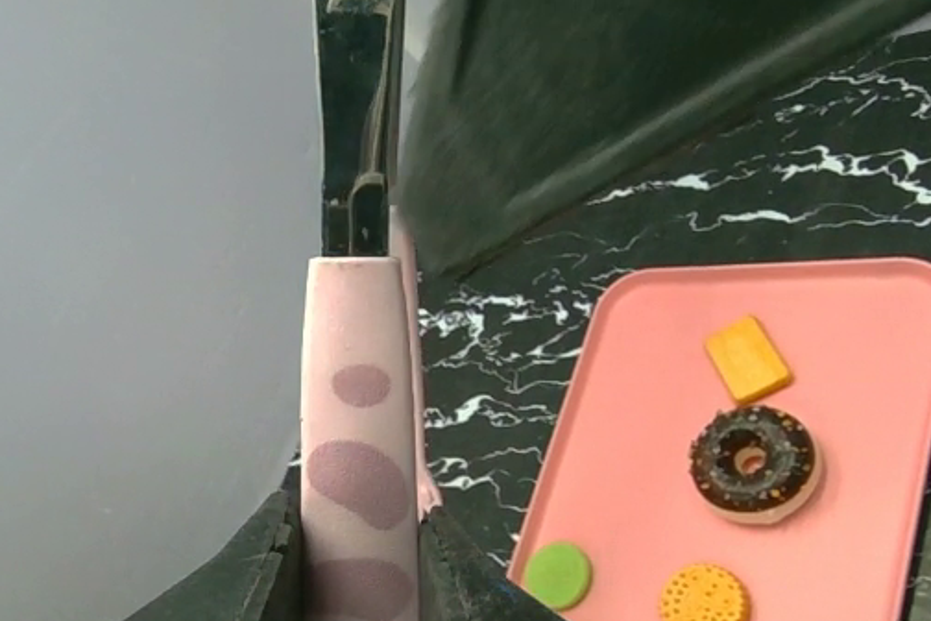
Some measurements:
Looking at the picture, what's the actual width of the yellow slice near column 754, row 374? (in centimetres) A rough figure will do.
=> About 4 cm, judging by the image.
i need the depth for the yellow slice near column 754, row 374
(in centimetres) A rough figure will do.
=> It's about 49 cm away.
